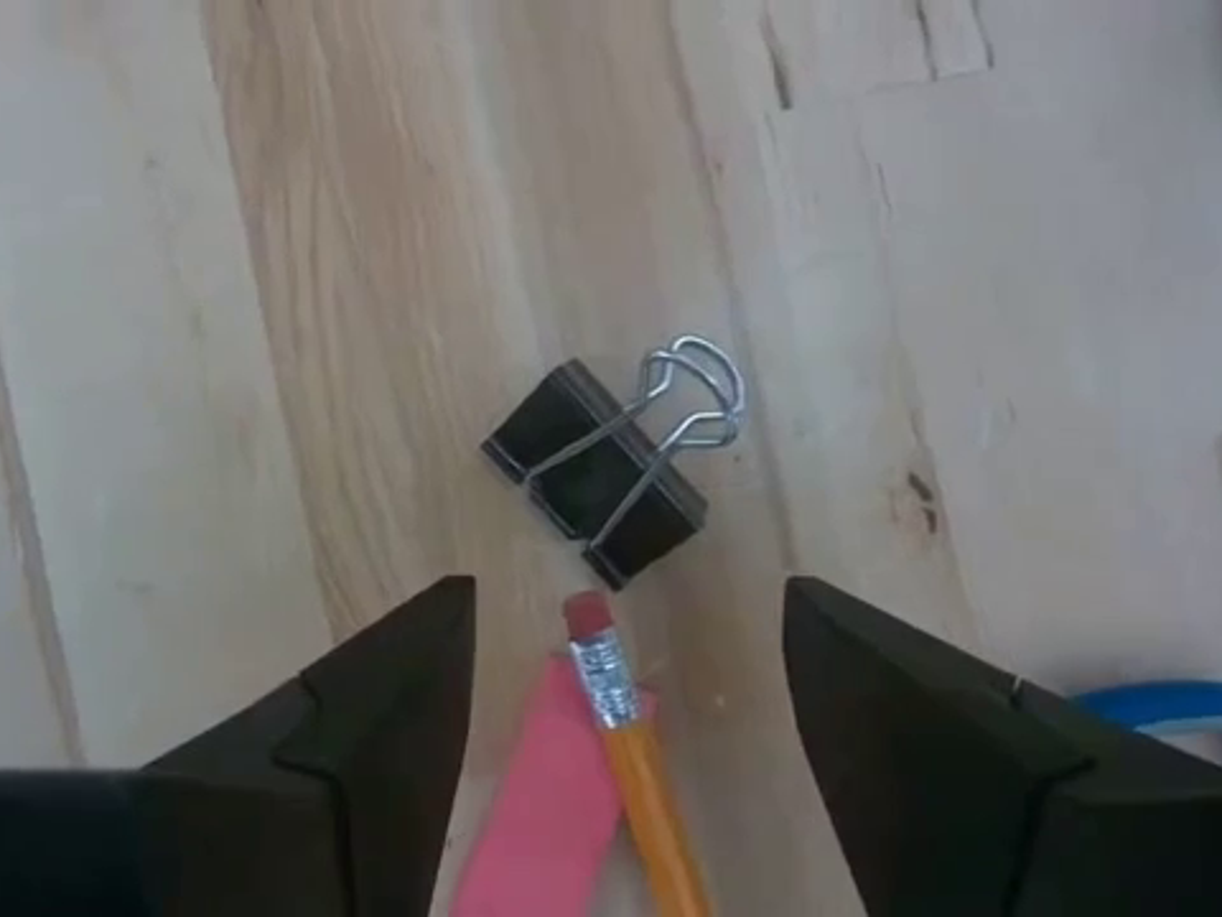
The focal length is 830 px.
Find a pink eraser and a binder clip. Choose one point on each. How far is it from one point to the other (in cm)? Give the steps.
Pink eraser: at (530, 874), depth ≈ 13.0 cm
Binder clip: at (568, 447), depth ≈ 12.6 cm
Difference across the image ≈ 6.8 cm
Depth difference = 13.0 - 12.6 = 0.4 cm
Straight-line distance = √(difference across the image² + depth difference²) = √(6.8² + 0.4²) = 6.8 cm
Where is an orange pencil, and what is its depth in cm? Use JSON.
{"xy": [596, 650], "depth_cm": 13.0}
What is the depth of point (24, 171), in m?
0.136
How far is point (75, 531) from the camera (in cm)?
13.5
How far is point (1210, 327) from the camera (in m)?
0.141
